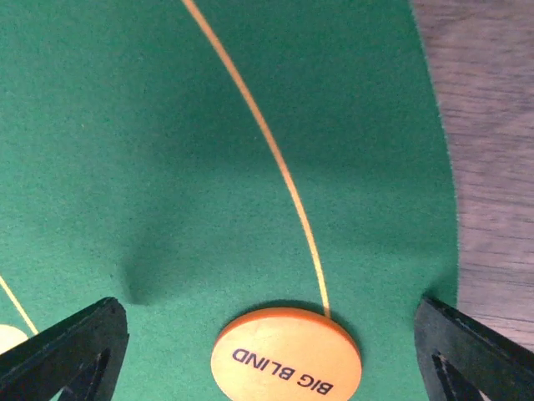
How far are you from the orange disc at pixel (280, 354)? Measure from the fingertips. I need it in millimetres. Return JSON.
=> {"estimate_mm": 15}
